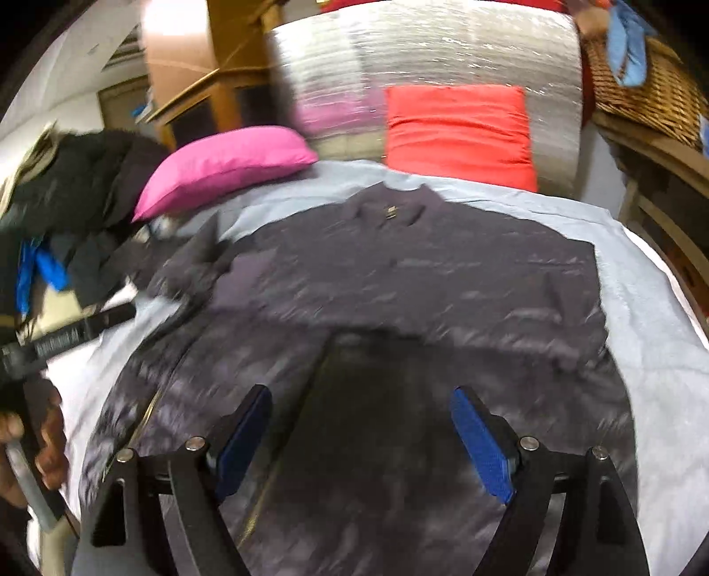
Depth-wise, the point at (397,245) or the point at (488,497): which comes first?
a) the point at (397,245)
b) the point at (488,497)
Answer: b
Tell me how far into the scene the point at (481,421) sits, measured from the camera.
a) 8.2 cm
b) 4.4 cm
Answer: a
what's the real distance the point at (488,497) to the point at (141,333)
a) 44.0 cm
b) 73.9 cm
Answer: a
